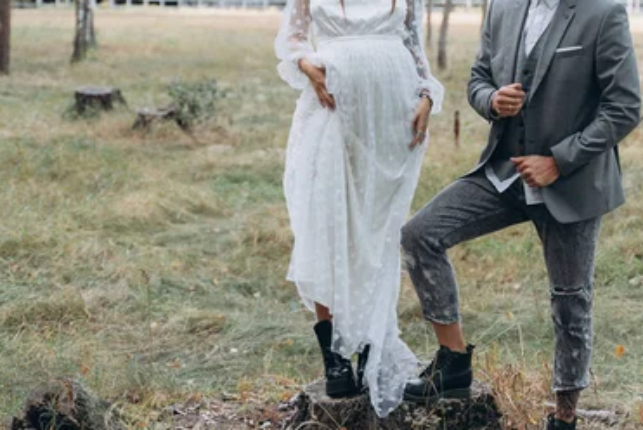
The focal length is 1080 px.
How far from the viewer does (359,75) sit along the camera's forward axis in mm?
3997

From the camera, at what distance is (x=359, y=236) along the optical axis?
4059mm

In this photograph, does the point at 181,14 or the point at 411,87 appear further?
the point at 181,14

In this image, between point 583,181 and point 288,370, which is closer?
point 583,181

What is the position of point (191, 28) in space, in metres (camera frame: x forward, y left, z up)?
(44.40, 5.35, 7.68)

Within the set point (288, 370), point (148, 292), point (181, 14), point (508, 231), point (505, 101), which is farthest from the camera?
point (181, 14)

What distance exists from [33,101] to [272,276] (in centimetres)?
964

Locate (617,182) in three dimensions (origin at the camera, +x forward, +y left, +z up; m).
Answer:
(3.76, -1.05, 0.11)

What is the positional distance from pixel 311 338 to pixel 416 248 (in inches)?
102

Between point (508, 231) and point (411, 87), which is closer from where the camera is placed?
point (411, 87)

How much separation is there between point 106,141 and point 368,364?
9.01 meters

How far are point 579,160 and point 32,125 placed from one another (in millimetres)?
10734

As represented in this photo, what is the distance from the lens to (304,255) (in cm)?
407

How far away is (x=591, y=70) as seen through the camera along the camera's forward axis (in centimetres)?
361

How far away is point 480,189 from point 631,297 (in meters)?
3.44

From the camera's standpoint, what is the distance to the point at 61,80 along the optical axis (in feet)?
64.3

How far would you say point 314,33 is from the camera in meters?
4.24

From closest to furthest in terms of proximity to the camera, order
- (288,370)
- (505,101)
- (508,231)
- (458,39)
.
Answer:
1. (505,101)
2. (288,370)
3. (508,231)
4. (458,39)

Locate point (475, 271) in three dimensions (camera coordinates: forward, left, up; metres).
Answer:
(7.44, -1.07, -0.39)

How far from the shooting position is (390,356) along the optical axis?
160 inches

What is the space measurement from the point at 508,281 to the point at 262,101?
10.5 meters

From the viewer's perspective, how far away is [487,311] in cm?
669

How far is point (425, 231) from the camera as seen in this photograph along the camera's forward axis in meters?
3.76
